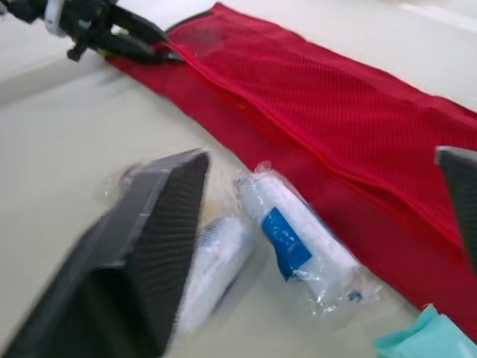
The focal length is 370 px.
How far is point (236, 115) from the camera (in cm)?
34.6
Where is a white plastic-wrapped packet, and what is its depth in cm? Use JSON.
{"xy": [313, 258], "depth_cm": 20.5}
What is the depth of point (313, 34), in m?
0.48
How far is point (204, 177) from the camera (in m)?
0.10
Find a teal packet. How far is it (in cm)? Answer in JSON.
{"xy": [434, 343], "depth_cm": 16.2}
